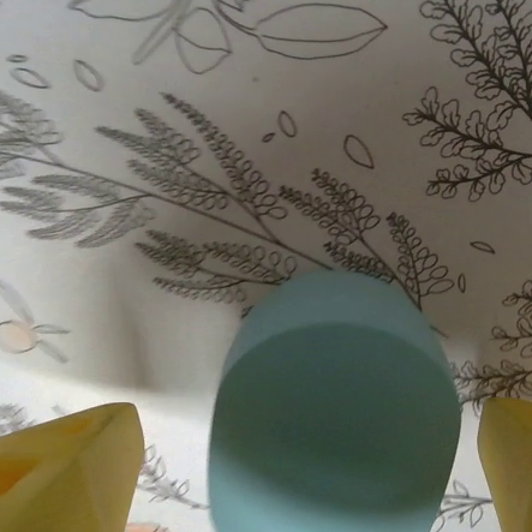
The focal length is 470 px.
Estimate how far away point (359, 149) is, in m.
0.08
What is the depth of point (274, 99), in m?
0.08
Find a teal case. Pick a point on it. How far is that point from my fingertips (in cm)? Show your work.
Where the fingertips would meet: pixel (310, 422), depth ≈ 9.3 cm
Teal case: pixel (332, 400), depth ≈ 7.1 cm
Forward = object depth − fingertip depth = 7.1 − 9.3 = -2.2 cm
Right of the fingertips ≈ 0.3 cm
Down from the fingertips ≈ -1.2 cm
Straight-line distance = √(forward² + right² + down²) = √((-2.2)² + 0.3² + (-1.2)²) = 2.5 cm
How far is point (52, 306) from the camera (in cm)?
9.6
